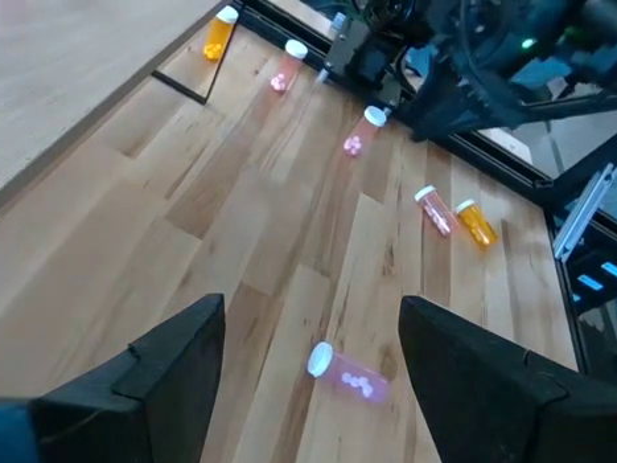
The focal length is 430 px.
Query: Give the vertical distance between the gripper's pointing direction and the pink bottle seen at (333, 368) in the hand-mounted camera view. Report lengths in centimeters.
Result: down: 16.3
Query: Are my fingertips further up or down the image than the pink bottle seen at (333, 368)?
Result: up
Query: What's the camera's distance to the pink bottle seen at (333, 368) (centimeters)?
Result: 35.3
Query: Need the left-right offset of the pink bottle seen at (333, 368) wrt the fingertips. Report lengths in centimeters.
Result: right: 3.2
